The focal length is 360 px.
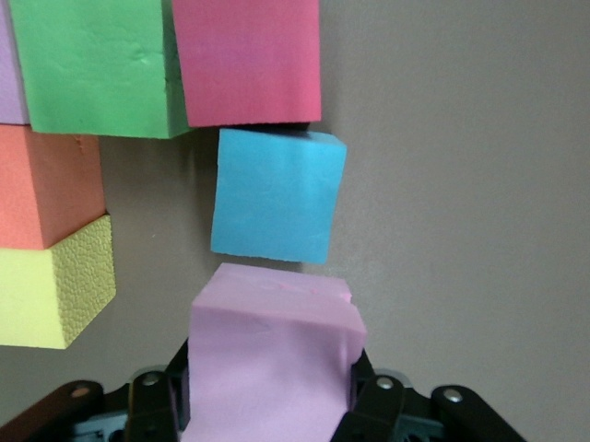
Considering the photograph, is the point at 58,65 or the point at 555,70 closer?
the point at 58,65

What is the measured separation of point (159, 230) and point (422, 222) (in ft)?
0.576

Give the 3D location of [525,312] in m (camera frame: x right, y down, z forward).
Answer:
(0.171, 0.066, 0.266)

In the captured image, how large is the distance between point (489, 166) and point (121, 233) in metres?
0.244

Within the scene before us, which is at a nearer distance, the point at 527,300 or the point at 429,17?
the point at 429,17

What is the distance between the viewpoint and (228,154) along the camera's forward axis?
0.537ft

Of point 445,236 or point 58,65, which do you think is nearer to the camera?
point 58,65

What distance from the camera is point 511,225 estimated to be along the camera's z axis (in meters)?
0.242

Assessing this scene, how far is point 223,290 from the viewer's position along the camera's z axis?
0.450 ft

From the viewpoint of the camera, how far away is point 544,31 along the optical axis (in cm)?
20.3

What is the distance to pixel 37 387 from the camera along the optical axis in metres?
0.275

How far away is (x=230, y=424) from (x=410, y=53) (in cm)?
20.8

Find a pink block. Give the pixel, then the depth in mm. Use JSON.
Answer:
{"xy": [271, 360], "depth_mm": 124}

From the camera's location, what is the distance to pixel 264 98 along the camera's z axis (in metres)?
0.155

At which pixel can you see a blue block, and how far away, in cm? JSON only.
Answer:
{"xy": [277, 194], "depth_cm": 17.1}

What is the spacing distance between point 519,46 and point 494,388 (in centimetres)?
25.3

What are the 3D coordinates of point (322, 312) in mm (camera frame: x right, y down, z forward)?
(9, 32, 132)

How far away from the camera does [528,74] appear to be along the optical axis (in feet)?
0.691

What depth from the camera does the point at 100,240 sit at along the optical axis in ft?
0.738
